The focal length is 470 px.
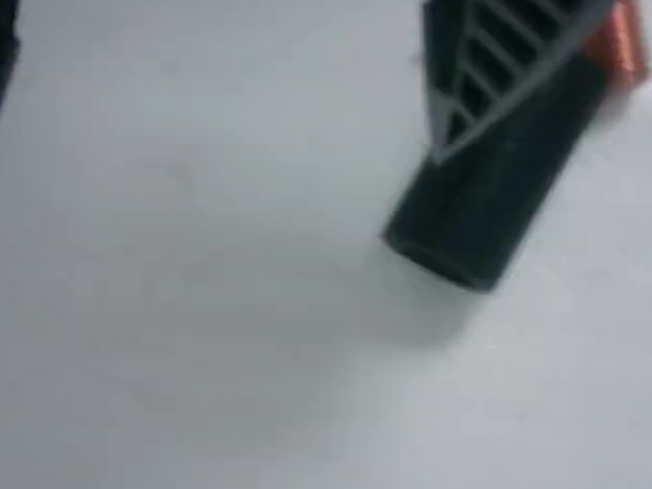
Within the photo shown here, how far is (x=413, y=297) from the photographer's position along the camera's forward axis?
5.88 inches

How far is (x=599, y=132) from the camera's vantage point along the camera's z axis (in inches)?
5.40

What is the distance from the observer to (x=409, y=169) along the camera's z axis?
0.14 metres

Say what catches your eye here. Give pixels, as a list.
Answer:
- black sleeve (478,208)

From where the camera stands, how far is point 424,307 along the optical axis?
149 millimetres

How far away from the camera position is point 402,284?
0.15 meters

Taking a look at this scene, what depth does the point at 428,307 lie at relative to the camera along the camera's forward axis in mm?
149

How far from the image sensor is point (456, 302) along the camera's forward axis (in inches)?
5.81

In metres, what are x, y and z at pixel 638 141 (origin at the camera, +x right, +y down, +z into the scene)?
(0.092, -0.030, 0.136)

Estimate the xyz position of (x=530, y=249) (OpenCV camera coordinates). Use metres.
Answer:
(0.063, 0.001, 0.143)

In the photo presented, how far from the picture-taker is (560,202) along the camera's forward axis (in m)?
0.14
